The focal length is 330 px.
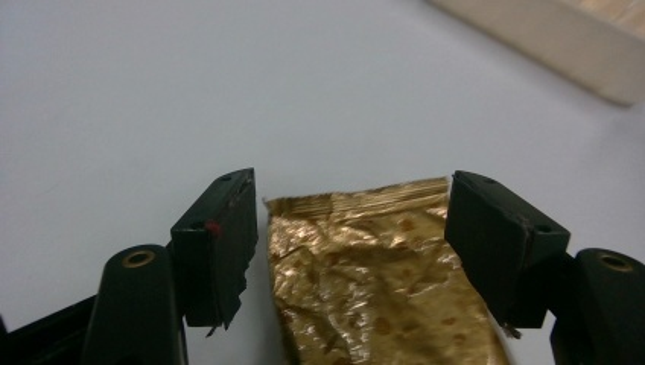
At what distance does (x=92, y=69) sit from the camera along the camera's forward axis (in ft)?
0.65

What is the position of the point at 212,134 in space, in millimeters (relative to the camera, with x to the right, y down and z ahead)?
(-60, -26, 181)

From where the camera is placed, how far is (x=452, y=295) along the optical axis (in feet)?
0.39

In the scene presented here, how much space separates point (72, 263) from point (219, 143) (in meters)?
0.08

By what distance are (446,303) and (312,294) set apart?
0.05 m

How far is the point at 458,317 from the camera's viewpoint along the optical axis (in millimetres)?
121

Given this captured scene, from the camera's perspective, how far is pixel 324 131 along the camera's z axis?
0.642ft

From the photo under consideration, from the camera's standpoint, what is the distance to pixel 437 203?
0.459ft

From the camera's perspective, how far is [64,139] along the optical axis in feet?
0.54

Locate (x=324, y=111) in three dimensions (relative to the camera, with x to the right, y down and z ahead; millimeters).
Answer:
(2, -44, 206)

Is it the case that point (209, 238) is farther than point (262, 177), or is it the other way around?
point (262, 177)

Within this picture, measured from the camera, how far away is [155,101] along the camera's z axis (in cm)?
18.9

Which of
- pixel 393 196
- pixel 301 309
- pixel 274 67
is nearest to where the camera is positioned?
pixel 301 309

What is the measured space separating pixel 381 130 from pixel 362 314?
0.395 ft

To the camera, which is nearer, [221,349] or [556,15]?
[221,349]

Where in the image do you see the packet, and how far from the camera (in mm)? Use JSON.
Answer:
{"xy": [365, 274], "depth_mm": 123}

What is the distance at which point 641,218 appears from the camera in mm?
192

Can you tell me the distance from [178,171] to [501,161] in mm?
187
